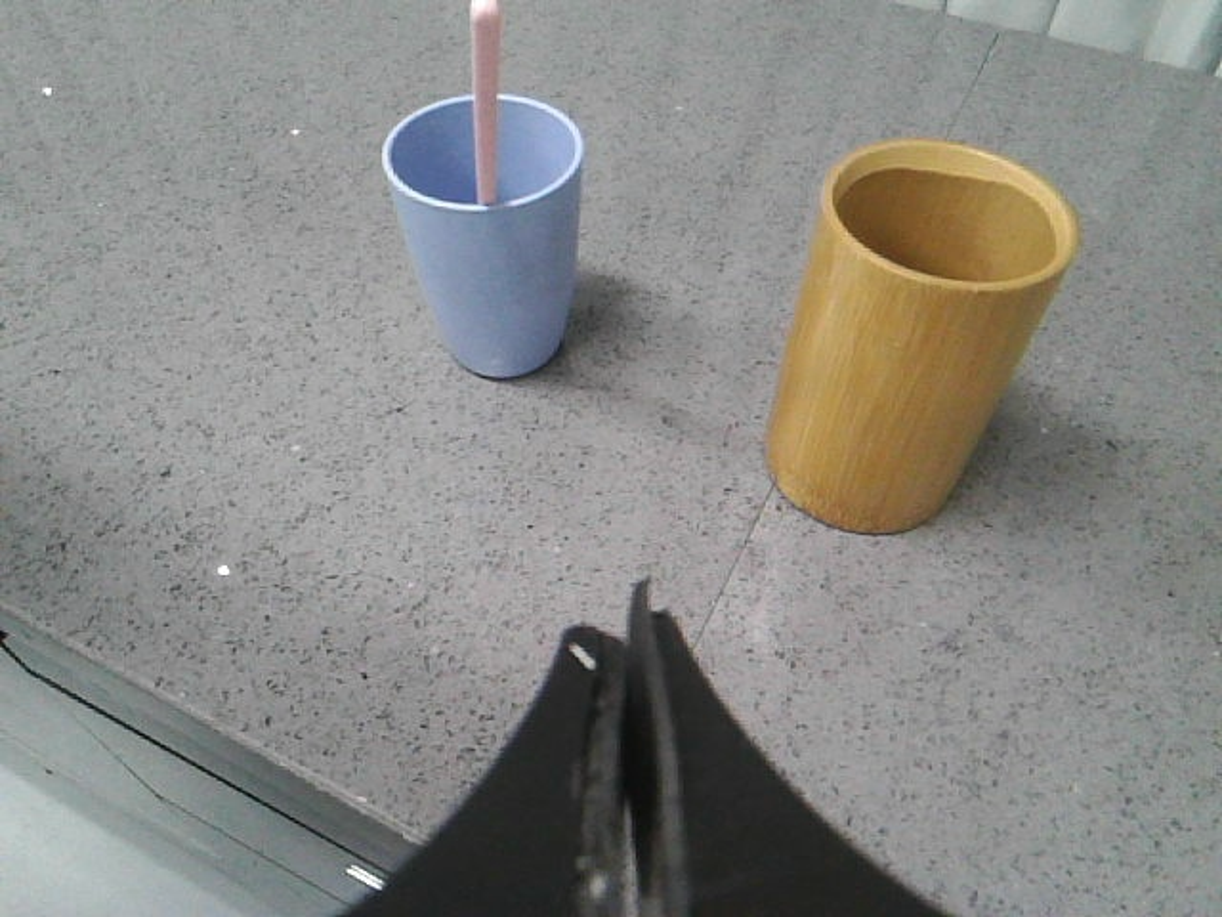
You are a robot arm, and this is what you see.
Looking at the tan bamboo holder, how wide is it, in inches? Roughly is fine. 3
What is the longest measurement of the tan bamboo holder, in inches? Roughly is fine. 6
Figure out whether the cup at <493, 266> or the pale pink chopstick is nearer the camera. pale pink chopstick
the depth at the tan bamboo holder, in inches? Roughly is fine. 14
